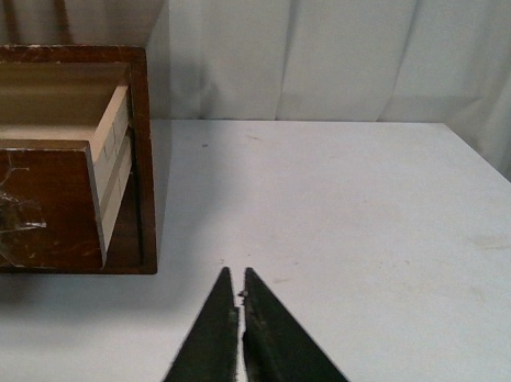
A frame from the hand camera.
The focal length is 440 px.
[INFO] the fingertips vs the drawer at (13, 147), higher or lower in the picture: lower
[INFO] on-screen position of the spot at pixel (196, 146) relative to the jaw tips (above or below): above
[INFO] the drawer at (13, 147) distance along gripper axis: 11 cm
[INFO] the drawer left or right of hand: left
